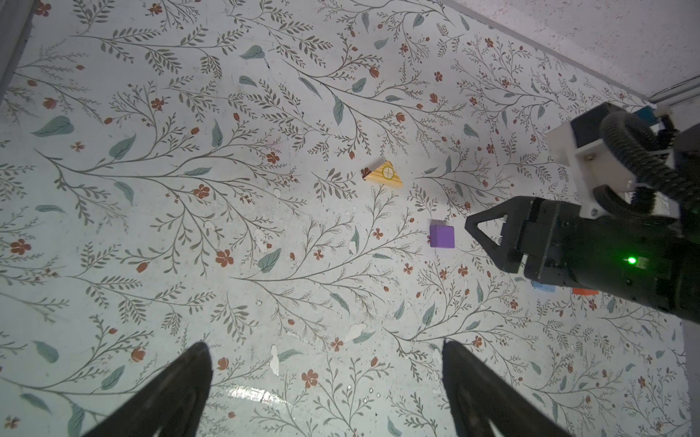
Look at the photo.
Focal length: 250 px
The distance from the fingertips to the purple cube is 11.8 inches.
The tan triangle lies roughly 10.8 inches from the fingertips.
